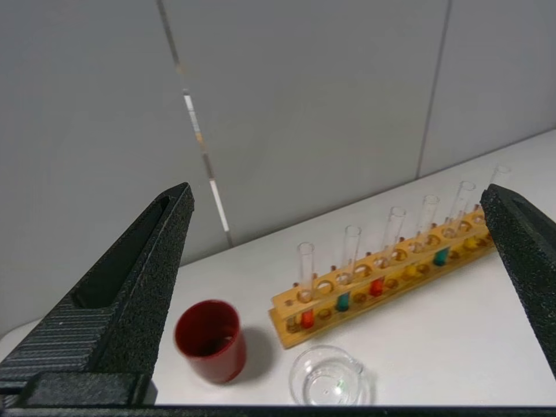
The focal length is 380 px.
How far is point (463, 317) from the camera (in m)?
0.55
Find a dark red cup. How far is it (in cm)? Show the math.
Location: (209, 337)
Edge pixels: (199, 302), (220, 382)
Apparent span = √((220 - 199)² + (382 - 302)²) = 83 px
True span ≈ 10.7 cm
Distance = focal length · true span / apparent span = 380 · 10.7 / 83 = 49.0 cm
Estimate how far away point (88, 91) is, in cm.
42.2
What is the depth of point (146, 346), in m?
0.09
